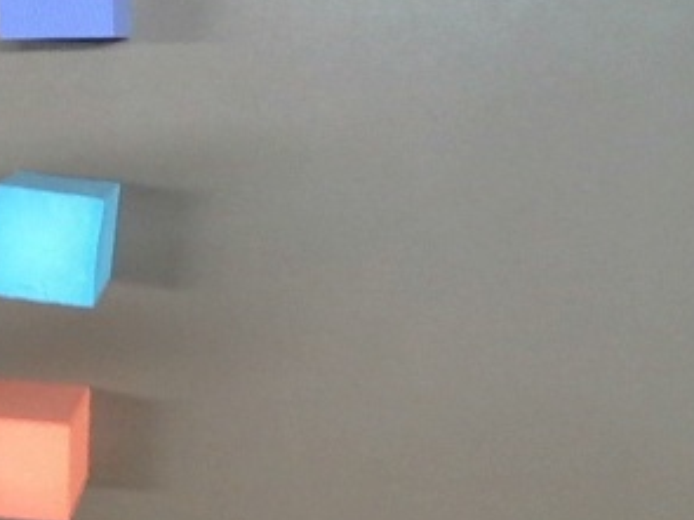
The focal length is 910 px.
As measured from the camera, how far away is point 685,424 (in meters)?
0.583

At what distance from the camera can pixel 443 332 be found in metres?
0.556

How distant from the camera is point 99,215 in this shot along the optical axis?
0.459 metres

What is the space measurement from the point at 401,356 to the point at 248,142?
0.157 meters

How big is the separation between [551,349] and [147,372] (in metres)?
0.241

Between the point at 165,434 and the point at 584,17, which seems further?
the point at 165,434

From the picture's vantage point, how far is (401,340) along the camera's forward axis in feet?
1.820

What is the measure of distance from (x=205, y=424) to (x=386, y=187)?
18.2 centimetres

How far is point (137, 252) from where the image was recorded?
528 millimetres

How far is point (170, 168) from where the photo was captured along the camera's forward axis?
0.518 metres

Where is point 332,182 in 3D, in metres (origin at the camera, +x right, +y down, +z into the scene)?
(-0.009, -0.045, 0.528)

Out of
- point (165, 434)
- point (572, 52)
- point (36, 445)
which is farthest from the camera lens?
point (165, 434)

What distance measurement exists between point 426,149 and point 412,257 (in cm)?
6.3

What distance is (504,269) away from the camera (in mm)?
550

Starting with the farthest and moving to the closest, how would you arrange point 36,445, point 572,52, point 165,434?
1. point 165,434
2. point 572,52
3. point 36,445

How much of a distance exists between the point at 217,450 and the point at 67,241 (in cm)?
17.7

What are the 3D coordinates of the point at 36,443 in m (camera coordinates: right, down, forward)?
(-0.172, 0.103, 0.490)

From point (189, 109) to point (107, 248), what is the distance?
9.2 cm

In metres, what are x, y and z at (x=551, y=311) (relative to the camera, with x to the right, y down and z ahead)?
(0.117, 0.030, 0.559)

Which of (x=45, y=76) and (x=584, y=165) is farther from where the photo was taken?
(x=584, y=165)

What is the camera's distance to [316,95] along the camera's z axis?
51.6 centimetres

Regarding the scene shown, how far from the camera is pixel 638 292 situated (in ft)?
1.838

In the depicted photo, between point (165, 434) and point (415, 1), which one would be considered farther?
point (165, 434)
